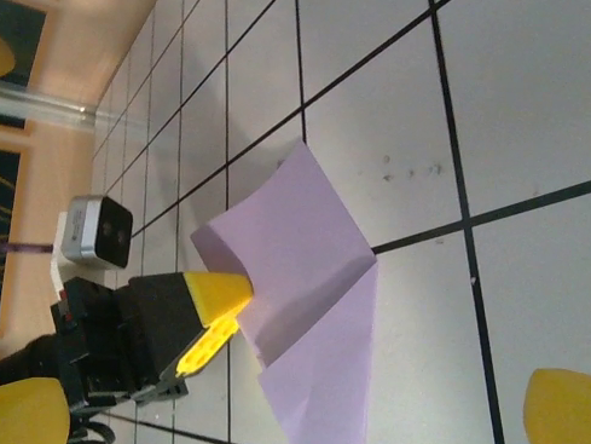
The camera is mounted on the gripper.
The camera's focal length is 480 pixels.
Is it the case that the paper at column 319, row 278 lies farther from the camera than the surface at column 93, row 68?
no

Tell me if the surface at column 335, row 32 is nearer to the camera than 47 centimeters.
yes

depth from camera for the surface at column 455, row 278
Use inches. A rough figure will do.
7 inches

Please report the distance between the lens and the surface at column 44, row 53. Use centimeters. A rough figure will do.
73 centimeters

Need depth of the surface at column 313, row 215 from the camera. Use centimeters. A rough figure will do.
27 centimeters

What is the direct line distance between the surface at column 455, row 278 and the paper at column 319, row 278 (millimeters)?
86 millimeters

